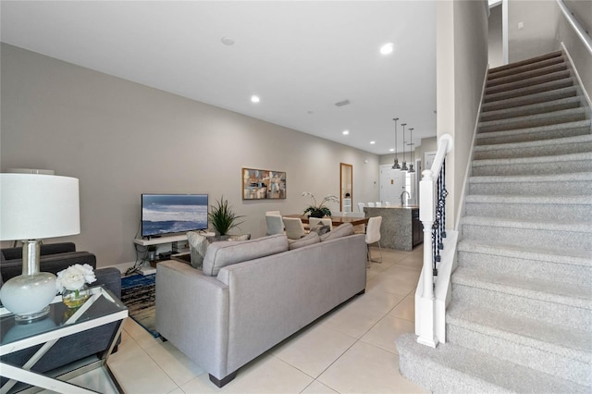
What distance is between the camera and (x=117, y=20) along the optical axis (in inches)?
105

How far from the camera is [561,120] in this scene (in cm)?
295

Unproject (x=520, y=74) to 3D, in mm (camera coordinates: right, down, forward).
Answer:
(3583, -1958, 4176)

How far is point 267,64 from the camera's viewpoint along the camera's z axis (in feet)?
11.8

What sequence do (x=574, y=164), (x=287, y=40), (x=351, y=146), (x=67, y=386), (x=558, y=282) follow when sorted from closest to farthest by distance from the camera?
(x=67, y=386), (x=558, y=282), (x=574, y=164), (x=287, y=40), (x=351, y=146)

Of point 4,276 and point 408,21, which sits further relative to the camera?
point 408,21

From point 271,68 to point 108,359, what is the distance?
3.67 metres

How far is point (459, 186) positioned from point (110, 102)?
464 centimetres

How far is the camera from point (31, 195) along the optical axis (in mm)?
1206

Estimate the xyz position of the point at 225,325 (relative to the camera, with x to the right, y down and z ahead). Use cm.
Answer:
(-44, 80, 163)

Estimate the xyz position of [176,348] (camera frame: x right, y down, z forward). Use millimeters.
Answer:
(-953, 1203, 2080)

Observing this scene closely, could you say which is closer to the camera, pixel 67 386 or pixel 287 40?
pixel 67 386

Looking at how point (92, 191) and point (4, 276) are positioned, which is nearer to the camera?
point (4, 276)

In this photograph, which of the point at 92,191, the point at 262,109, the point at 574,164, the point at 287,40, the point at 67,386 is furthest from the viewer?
the point at 262,109

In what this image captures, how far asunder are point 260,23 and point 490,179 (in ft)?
9.23

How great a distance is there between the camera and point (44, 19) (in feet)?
8.75

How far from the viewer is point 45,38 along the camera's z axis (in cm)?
297

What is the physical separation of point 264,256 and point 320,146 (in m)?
6.33

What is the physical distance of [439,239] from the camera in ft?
6.63

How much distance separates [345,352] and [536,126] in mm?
3414

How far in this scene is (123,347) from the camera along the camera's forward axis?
2.08 metres

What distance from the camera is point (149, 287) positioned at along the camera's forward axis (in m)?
3.43

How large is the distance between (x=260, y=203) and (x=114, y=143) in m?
3.07
